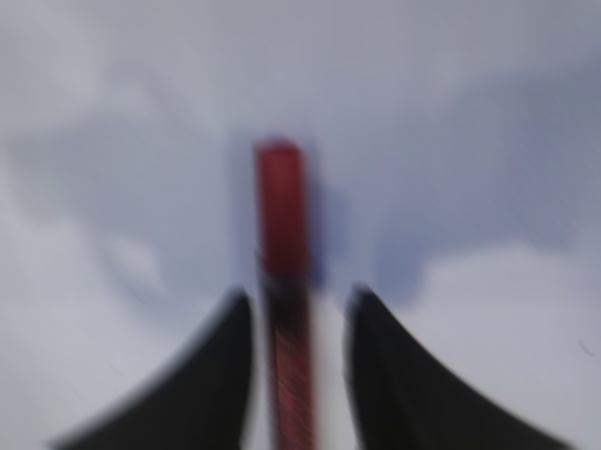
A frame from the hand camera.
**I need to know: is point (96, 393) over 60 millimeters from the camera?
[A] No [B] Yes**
[B]

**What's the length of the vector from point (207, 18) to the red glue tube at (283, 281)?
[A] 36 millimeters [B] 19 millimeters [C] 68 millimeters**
[C]

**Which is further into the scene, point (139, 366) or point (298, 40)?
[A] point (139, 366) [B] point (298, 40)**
[A]

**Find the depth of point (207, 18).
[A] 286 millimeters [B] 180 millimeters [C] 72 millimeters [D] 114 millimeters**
[D]

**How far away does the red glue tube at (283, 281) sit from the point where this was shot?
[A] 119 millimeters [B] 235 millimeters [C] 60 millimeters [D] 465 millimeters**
[A]

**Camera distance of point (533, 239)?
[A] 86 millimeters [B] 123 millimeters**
[B]

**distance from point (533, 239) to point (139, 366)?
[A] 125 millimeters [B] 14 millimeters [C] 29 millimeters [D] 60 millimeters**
[A]

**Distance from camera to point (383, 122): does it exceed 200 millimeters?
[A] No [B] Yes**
[A]

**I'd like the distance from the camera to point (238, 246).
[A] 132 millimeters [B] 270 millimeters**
[A]

